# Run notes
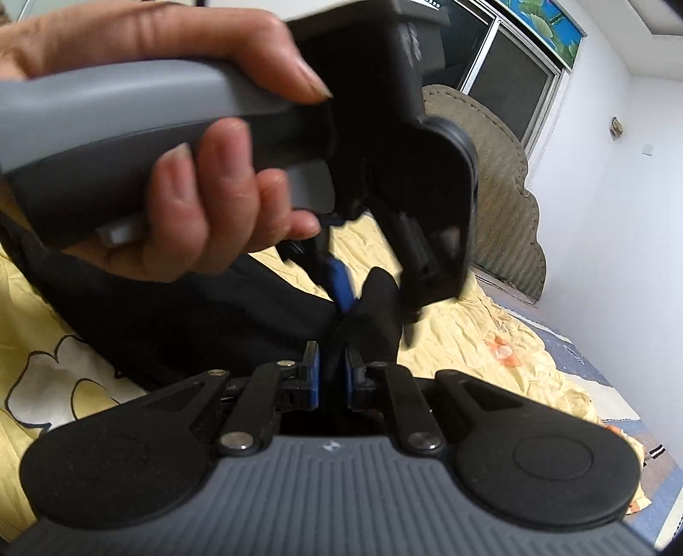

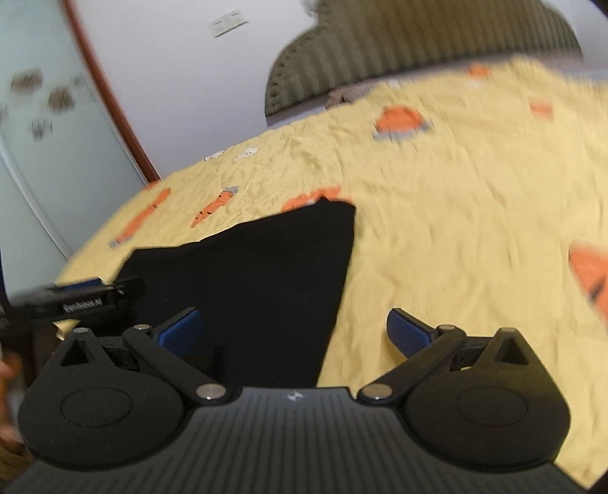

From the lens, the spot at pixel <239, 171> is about 0.56 meters away.
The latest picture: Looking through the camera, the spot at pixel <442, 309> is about 0.16 meters away.
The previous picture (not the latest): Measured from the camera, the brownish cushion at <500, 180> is 1.54 meters away.
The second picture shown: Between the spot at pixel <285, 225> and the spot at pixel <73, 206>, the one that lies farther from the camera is the spot at pixel <73, 206>.
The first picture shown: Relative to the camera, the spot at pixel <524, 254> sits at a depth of 1.74 meters.
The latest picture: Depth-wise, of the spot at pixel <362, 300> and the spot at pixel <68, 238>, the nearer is the spot at pixel <362, 300>.
